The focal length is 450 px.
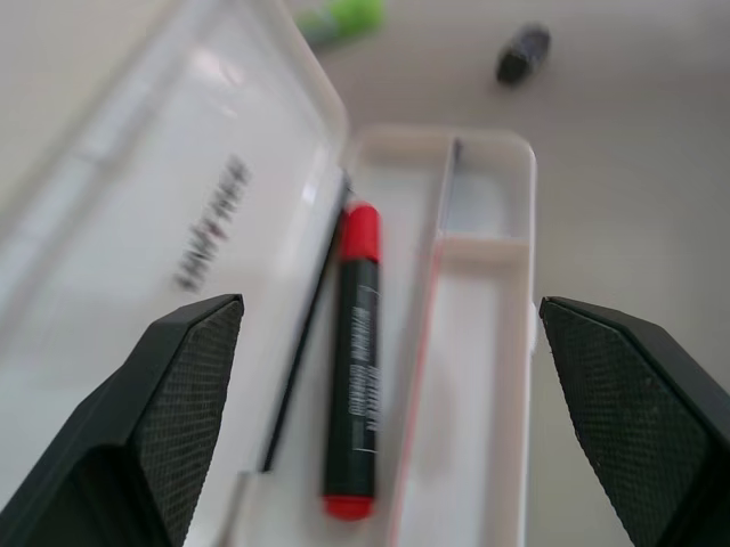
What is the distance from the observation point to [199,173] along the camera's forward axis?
5.67 inches

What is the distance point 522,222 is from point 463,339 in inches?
2.42

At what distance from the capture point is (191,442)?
0.07 metres

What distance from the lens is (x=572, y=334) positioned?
90mm

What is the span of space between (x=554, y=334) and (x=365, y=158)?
158 mm

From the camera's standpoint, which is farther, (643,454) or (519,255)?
(519,255)

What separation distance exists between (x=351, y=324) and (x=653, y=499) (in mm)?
115

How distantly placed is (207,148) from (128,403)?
0.351ft

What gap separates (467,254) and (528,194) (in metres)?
0.04

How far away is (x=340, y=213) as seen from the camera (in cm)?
20.8

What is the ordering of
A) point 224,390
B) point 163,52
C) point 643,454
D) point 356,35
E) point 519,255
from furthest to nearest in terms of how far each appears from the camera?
1. point 356,35
2. point 519,255
3. point 163,52
4. point 224,390
5. point 643,454

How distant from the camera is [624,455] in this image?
0.235 feet

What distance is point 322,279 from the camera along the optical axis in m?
0.19

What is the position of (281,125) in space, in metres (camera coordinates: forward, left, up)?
(0.183, 0.034, 0.061)

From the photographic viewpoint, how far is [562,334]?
94 mm

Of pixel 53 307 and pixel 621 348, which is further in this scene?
pixel 53 307

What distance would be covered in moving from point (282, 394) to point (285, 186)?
0.08 meters

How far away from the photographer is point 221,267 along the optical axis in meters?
0.15

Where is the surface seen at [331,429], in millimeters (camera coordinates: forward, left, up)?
(154, 11, -53)

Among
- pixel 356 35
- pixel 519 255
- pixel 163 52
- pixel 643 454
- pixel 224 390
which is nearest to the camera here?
pixel 643 454

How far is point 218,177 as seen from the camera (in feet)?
0.50

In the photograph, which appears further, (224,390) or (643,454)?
(224,390)

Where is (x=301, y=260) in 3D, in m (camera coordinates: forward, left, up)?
(0.190, 0.027, 0.006)
